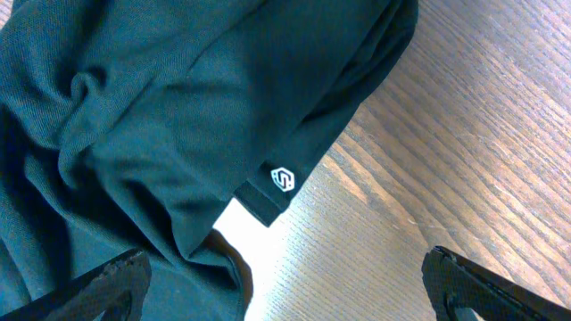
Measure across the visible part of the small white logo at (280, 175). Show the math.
Real size ≈ 1.9 cm
Endpoints: (274, 169), (293, 187)
Size in pixels = √((293 − 274)² + (187 − 169)²) = 26 px
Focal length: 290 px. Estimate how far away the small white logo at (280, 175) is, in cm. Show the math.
Distance from the camera = focal length × real size ÷ size in pixels = 290 × 1.9 ÷ 26 = 21.2 cm
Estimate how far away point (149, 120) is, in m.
0.18
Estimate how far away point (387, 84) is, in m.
0.21
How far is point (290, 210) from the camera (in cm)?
21.7
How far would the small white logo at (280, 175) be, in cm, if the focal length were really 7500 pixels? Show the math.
Distance from the camera = focal length × real size ÷ size in pixels = 7500 × 1.9 ÷ 26 = 548.1 cm
